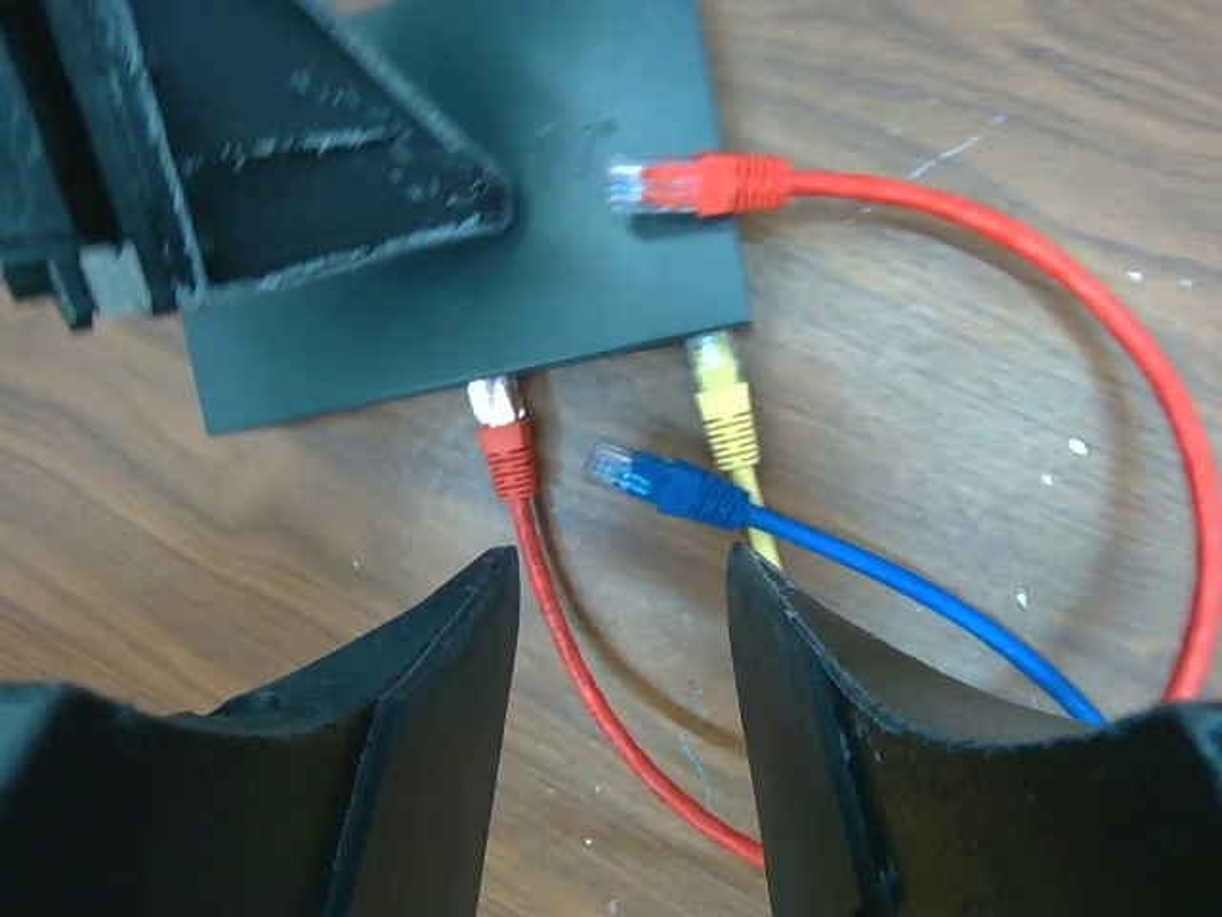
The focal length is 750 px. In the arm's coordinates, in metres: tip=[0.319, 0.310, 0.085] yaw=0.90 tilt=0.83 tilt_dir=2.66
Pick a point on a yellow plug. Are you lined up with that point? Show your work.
Yellow plug: at (722, 392)
Where the gripper would land, going straight down: (669, 518)
Gap right in the image ≈ 0.017 m
Gap up in the image ≈ 0.035 m
Image right, in the arm's axes = (cos(yaw), sin(yaw)) = (cos(0.90), sin(0.90)) = (0.622, 0.783)
Image up, in the arm's axes = (-sin(yaw), cos(yaw)) = (-0.783, 0.622)
Move = gap right × image right + gap up × image up = 0.017 × (0.622, 0.783) + 0.035 × (-0.783, 0.622) = (-0.017, 0.035) m
Goal = tip + move = (0.319, 0.310) + (-0.017, 0.035) = (0.302, 0.345) m
Distance to move = √((-0.017)² + 0.035²) = 0.039 m
Lined up (within 0.02 m)? 0.039 ≥ 0.02, so no
